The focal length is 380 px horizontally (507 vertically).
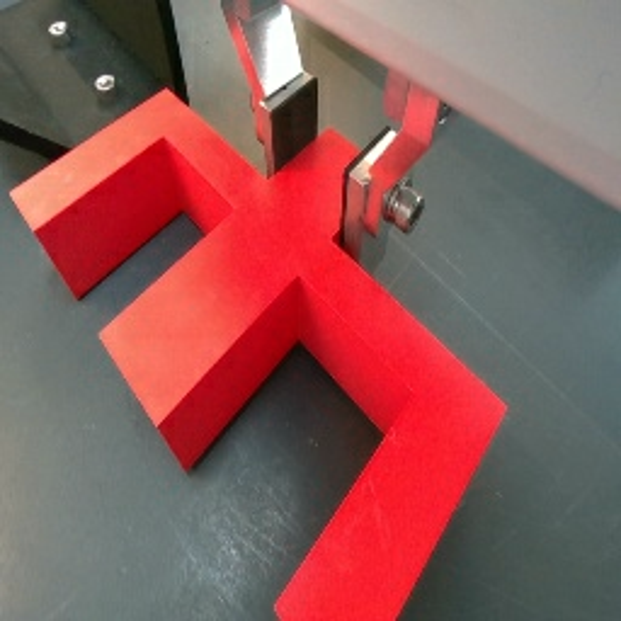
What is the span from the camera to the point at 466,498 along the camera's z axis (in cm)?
12.3

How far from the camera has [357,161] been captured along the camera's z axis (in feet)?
0.406

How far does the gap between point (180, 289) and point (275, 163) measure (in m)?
0.055

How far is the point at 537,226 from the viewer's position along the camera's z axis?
0.173 meters

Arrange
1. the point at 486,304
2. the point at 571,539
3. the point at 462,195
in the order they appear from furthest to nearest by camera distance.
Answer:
1. the point at 462,195
2. the point at 486,304
3. the point at 571,539

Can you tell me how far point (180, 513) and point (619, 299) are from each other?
0.183 metres

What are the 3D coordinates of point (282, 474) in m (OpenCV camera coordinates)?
(-0.007, 0.041, 0.125)

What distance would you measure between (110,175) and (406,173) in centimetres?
10.4

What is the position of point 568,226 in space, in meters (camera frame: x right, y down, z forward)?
(0.123, -0.029, 0.173)

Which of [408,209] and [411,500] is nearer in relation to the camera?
[411,500]

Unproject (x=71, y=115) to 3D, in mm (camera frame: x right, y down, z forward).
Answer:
(-114, -72, 185)

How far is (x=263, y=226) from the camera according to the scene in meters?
0.139

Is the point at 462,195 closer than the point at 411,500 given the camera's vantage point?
No

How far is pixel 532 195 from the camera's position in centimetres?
18.1

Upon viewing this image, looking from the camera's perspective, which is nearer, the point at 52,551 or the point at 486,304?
the point at 52,551

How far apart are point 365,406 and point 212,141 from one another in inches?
4.02

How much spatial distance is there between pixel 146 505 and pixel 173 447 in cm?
1.6

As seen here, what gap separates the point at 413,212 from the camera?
122 millimetres

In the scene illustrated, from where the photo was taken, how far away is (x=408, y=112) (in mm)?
108

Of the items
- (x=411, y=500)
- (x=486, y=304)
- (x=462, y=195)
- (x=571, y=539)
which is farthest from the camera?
(x=462, y=195)

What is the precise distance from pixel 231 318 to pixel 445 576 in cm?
8.9

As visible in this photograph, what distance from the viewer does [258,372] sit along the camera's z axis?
140 millimetres

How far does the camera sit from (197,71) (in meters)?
0.213
